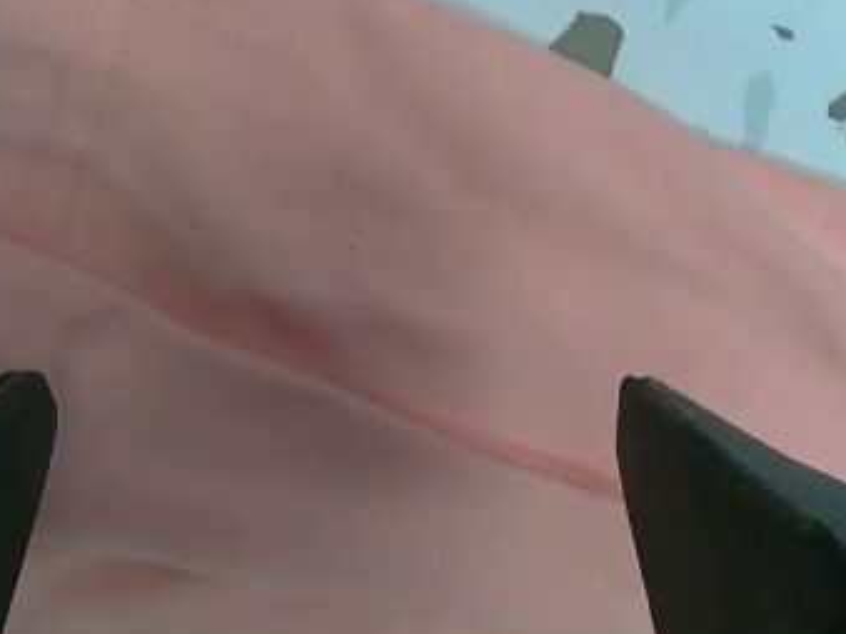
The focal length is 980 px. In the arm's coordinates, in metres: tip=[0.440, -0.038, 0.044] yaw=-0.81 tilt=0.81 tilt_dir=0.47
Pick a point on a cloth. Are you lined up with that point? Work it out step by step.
Cloth: at (333, 253)
Spot straight below the gripper: (293, 362)
Offset right in the picture ≈ 0.007 m
Offset up in the picture ≈ 0.020 m
Picture right, in the arm's axes = (cos(yaw), sin(yaw)) = (cos(-0.81), sin(-0.81)) = (0.689, -0.724)
Picture up, in the arm's axes = (-sin(yaw), cos(yaw)) = (0.724, 0.689)
Move = offset right × picture right + offset up × picture up = 0.007 × (0.689, -0.724) + 0.020 × (0.724, 0.689) = (0.019, 0.009) m
Goal = tip + move = (0.440, -0.038) + (0.019, 0.009) = (0.459, -0.029) m
Distance to move = √(0.019² + 0.009²) = 0.021 m
Lined up (within 0.02 m)? 0.021 ≥ 0.02, so no
